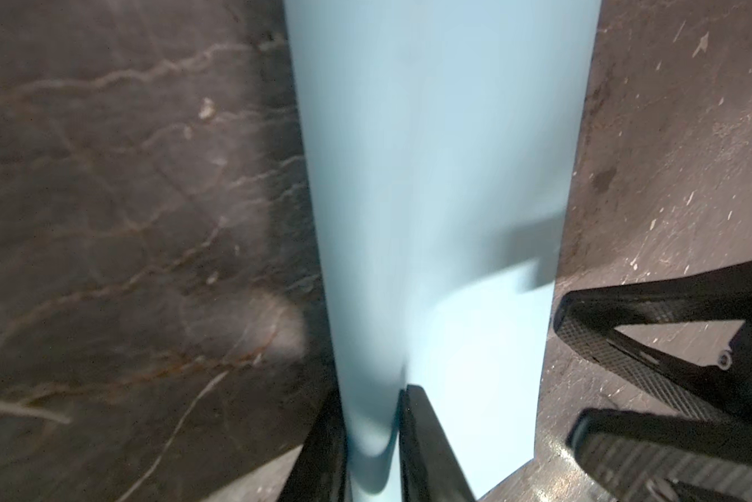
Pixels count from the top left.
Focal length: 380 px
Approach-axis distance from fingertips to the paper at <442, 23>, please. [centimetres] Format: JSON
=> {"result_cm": 2.0}
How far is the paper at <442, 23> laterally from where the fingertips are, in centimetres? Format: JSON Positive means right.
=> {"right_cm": 1.5}
